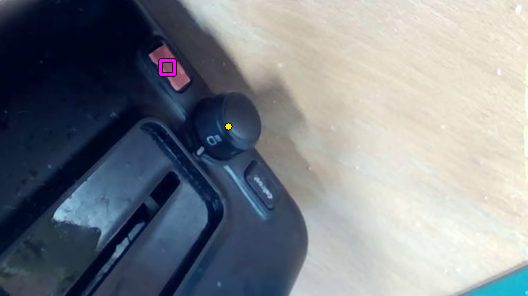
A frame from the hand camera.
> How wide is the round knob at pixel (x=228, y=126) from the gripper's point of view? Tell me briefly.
roughly 3.7 centimetres
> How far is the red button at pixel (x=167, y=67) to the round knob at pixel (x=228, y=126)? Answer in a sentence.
I get 4.7 centimetres.
